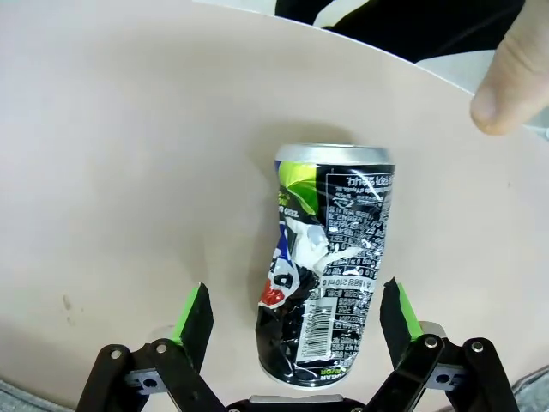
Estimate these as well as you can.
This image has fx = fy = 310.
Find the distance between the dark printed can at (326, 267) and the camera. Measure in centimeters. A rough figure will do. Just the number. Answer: 12
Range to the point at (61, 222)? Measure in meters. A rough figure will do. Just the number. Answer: 0.14
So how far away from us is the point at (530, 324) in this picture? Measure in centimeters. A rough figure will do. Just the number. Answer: 24
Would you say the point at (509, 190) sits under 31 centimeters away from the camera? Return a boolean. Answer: true
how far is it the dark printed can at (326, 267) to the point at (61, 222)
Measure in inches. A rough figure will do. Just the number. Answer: 5
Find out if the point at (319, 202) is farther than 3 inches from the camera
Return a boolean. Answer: true
